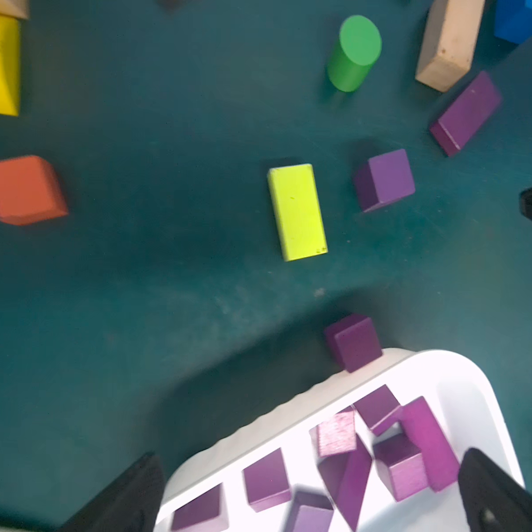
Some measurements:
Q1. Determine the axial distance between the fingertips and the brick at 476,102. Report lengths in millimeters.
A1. 213 millimeters.

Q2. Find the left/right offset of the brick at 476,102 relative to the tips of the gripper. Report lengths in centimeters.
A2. 13.3 centimeters to the right.

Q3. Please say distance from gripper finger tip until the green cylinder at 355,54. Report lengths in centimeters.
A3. 22.1 centimeters.

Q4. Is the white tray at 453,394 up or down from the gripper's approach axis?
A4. Down.

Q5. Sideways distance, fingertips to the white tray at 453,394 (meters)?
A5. 0.109 meters to the right.

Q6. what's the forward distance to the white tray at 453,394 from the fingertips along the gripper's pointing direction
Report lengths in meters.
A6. 0.106 meters.

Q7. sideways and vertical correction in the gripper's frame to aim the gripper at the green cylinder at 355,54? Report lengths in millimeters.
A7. 30 millimeters to the right, 128 millimeters up.

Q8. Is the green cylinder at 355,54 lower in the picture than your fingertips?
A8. No.

